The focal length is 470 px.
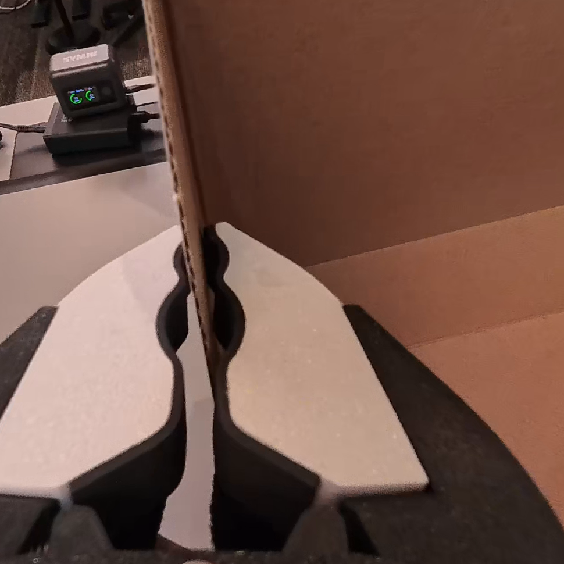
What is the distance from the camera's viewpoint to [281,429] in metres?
0.072

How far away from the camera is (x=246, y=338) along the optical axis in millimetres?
87

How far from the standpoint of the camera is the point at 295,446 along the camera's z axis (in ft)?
0.230

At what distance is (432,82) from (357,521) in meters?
0.158

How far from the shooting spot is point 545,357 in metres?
0.370

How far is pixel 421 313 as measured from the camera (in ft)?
1.124

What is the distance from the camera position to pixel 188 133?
0.515 ft

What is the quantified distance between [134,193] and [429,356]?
1.061 ft

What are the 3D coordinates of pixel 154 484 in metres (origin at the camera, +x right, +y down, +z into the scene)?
(-0.020, 0.031, 0.070)

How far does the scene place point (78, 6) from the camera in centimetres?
209.4

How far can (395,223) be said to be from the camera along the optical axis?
0.269m

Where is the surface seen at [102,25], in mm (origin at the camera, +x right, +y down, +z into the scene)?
(-833, -1180, 2011)

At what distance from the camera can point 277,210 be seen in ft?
0.731

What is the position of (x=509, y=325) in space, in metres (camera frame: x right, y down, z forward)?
(0.161, 0.032, 0.379)
